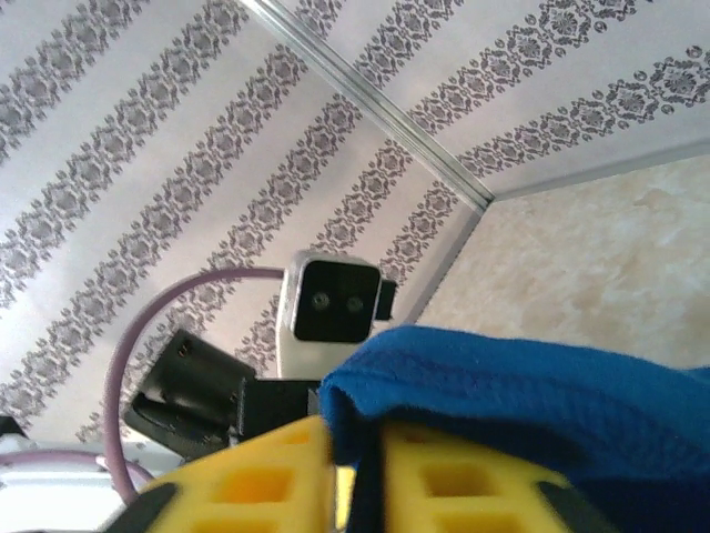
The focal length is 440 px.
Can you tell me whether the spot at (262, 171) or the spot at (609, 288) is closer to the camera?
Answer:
spot at (609, 288)
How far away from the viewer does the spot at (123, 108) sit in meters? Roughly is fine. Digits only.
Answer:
0.73
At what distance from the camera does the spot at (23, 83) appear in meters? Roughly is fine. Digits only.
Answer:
0.68
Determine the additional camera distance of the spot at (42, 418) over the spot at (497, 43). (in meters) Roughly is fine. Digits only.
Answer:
0.11
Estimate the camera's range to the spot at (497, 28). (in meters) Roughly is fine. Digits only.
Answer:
0.57
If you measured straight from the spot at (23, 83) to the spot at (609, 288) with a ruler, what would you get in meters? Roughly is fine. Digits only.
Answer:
0.89
